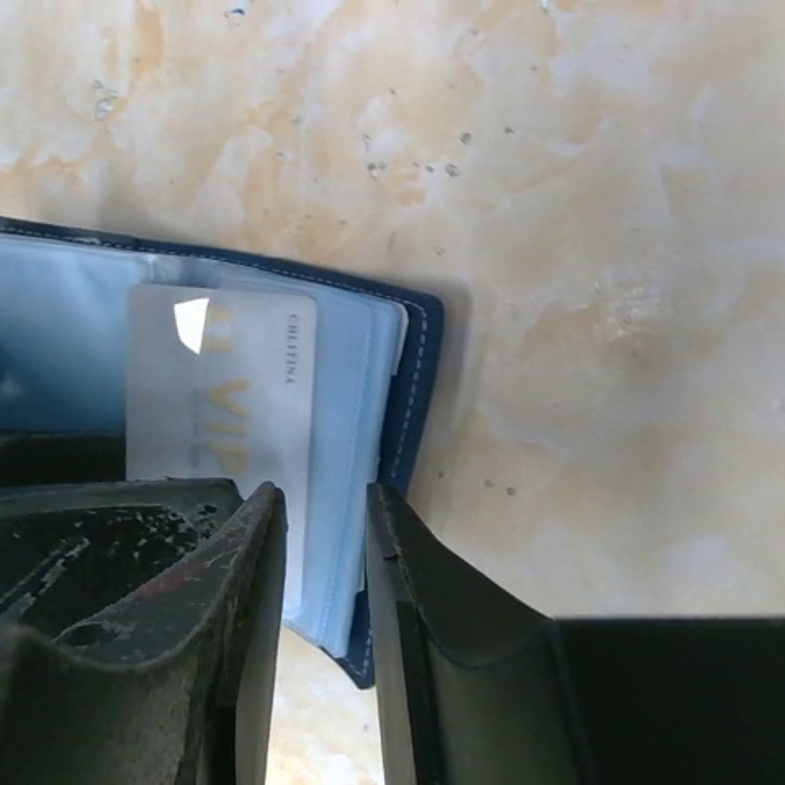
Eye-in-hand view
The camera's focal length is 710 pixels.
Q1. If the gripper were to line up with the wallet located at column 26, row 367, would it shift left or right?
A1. left

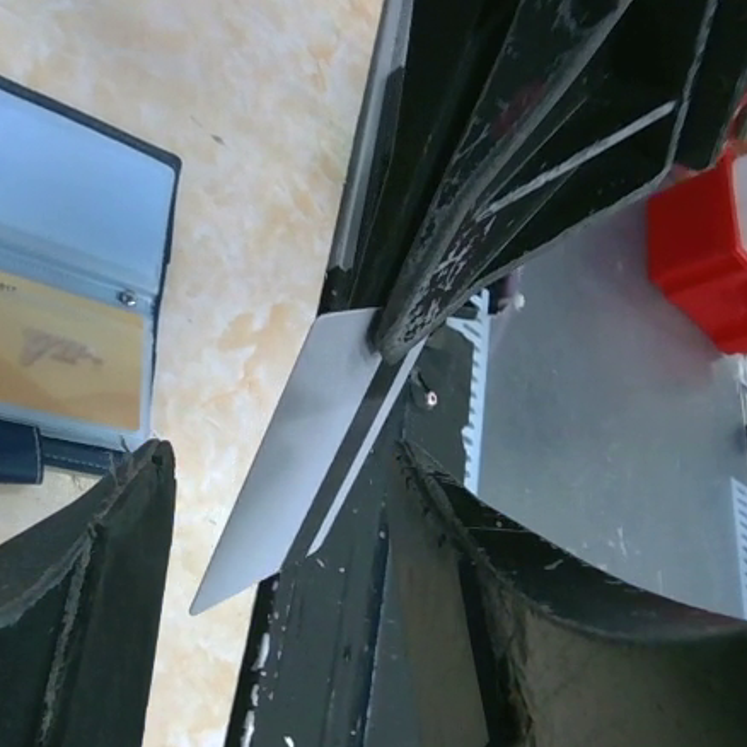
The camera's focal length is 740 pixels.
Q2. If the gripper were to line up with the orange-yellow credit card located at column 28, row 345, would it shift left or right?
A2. left

